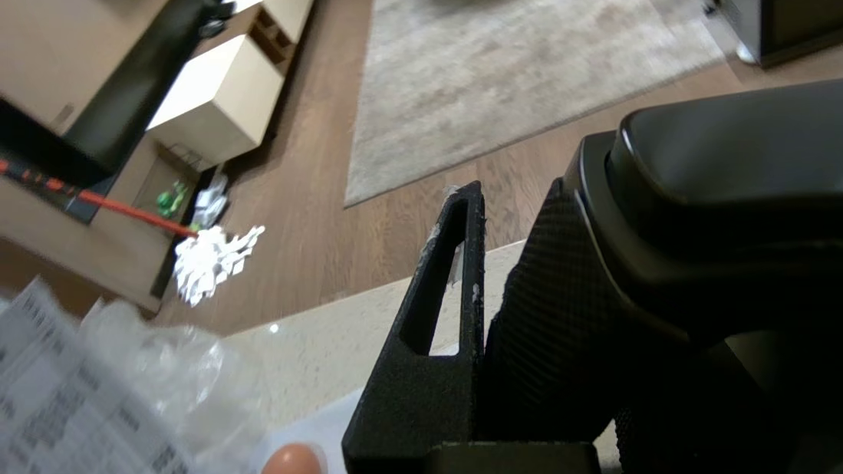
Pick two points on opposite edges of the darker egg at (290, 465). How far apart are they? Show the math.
Actual size ≈ 4.2 cm
Endpoints: (265, 465), (322, 466)
Size in the image = √((322 - 265)² + (466 - 465)²) = 57 px
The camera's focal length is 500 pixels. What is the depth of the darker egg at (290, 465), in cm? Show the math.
Distance from the camera = focal length × actual size / size in the image = 500 × 4.2 / 57 = 36.8 cm
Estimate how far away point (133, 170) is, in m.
2.231
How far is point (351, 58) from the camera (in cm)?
292.9
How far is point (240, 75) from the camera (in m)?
2.540
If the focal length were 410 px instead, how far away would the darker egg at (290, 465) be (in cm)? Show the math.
Distance from the camera = focal length × actual size / size in the image = 410 × 4.2 / 57 = 30.2 cm
